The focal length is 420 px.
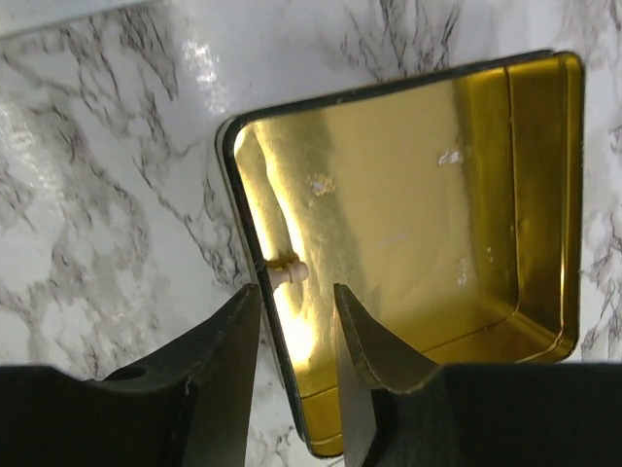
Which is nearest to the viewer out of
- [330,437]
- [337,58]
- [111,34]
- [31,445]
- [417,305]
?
[31,445]

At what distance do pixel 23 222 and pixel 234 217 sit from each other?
96 millimetres

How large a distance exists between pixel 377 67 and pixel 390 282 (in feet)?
0.399

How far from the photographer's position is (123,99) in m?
0.191

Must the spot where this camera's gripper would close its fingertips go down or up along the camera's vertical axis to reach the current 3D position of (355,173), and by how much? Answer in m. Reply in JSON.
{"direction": "up", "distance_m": 0.053}

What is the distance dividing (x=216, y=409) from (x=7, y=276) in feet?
0.566

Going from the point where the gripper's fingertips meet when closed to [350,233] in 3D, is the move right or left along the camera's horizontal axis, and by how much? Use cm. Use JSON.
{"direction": "right", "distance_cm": 2.8}

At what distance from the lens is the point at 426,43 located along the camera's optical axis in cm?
22.4

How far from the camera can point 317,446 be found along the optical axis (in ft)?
0.768

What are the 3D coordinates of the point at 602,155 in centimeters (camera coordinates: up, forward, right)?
(5.3, 28.0, 19.7)

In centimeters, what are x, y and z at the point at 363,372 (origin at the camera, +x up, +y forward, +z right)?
(-2.4, 7.2, 0.9)

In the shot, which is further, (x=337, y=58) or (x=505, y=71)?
(x=505, y=71)

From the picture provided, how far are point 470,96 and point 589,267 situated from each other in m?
0.168

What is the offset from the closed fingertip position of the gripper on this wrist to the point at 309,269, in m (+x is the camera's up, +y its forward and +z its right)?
(0.000, 0.087, 0.005)

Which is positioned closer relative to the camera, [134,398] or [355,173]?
[134,398]

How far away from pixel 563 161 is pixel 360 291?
0.131 meters

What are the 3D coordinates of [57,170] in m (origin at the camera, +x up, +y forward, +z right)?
(0.028, 0.191, -0.115)

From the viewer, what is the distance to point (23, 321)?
0.204 metres

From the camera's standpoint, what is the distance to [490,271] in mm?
272

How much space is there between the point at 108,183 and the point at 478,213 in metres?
0.207

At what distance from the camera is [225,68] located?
0.655ft

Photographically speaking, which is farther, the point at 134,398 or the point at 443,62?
the point at 443,62

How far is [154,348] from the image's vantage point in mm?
226

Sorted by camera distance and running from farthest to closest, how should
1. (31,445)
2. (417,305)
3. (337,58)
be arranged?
(417,305) → (337,58) → (31,445)

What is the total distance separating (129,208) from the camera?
0.204 metres

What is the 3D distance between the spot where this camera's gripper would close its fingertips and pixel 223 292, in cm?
9.1

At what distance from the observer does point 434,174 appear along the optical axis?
0.242 meters
